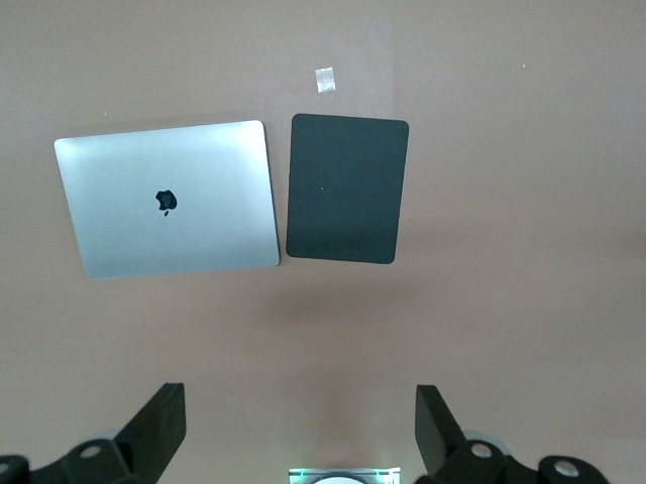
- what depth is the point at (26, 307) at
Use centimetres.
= 63
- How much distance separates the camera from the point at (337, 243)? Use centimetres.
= 58
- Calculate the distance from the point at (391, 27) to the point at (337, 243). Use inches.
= 12
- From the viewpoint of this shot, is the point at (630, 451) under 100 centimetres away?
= Yes
